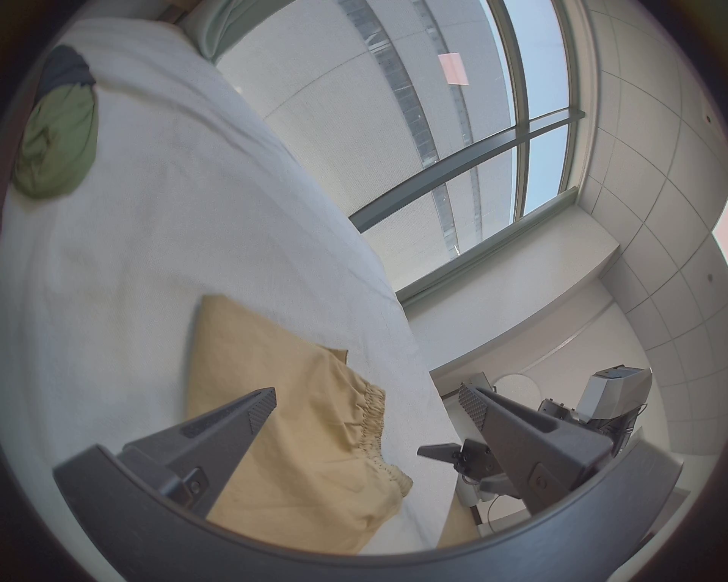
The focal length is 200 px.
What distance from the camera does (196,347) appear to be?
11.7 cm

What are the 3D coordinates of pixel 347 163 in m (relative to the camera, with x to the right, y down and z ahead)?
(-0.101, -0.803, 1.097)

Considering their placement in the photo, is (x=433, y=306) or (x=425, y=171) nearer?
(x=425, y=171)

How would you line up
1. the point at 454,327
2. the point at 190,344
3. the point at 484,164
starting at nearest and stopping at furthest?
1. the point at 190,344
2. the point at 484,164
3. the point at 454,327

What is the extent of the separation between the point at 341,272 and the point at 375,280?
0.40 metres

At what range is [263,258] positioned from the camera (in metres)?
0.27

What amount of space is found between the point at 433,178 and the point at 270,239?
4.237 feet

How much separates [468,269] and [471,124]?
4.338 feet

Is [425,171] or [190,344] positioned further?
[425,171]

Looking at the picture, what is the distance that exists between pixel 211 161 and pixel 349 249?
1.969 feet

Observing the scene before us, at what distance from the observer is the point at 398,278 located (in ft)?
6.60

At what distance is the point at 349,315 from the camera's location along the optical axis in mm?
453

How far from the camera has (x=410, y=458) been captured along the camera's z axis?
1.070ft

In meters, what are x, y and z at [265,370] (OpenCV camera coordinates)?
(-0.086, 0.069, 0.153)

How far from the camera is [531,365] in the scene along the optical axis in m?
1.81

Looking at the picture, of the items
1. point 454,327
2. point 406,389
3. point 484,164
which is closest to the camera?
point 406,389

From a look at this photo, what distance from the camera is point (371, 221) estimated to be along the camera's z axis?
1.35 meters

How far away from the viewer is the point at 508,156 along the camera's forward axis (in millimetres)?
1225

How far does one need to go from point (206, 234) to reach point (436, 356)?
2.00 meters

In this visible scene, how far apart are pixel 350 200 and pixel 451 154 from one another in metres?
0.83

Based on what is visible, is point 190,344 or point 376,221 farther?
point 376,221

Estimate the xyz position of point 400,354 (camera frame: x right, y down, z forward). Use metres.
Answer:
(0.129, 0.218, 0.660)

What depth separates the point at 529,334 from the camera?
1902mm
